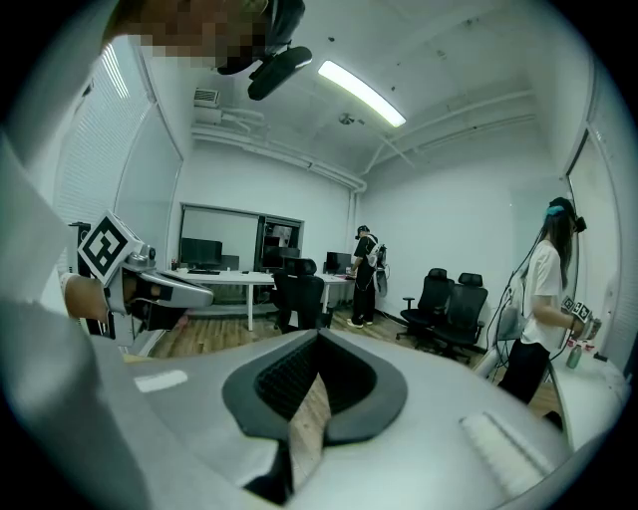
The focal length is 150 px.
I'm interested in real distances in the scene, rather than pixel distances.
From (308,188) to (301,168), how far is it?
0.43 meters

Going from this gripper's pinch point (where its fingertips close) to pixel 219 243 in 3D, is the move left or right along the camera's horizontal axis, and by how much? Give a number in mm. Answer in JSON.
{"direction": "left", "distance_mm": 1452}

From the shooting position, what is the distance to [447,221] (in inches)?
74.95

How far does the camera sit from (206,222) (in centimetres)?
214.5

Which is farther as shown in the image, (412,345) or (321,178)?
(321,178)

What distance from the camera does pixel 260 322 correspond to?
2224mm

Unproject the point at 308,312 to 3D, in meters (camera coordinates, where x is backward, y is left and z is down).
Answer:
(-1.330, 0.088, 0.519)

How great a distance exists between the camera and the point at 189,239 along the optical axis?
1756 millimetres

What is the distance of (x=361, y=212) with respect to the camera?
3538mm

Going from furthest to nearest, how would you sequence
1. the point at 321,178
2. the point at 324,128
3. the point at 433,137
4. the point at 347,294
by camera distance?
the point at 347,294 → the point at 321,178 → the point at 324,128 → the point at 433,137

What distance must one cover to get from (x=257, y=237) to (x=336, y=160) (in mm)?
2359

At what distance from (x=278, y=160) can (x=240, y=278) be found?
7.314 ft

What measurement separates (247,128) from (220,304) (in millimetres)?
3046

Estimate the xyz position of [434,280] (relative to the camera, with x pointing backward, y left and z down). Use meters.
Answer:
(-2.002, -1.815, 0.385)

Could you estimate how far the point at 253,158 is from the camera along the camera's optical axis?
2.31 metres

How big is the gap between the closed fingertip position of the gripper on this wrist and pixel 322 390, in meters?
1.49

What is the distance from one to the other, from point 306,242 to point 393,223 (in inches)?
69.94

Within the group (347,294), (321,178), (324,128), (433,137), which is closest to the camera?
(433,137)

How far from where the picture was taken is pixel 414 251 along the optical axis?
239.2 cm

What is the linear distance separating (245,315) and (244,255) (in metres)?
1.05

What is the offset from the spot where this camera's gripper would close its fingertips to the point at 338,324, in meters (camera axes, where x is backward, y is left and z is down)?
(-2.354, -0.358, 1.133)

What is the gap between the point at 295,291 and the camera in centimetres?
131.2

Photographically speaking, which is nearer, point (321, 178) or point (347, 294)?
point (321, 178)

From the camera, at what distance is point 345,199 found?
335.2cm

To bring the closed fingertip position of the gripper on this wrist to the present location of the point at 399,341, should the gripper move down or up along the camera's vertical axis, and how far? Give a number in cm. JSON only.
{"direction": "down", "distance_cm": 123.1}

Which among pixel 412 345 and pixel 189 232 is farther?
pixel 189 232

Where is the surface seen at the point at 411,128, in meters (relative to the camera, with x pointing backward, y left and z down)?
(-1.826, -1.553, -2.121)
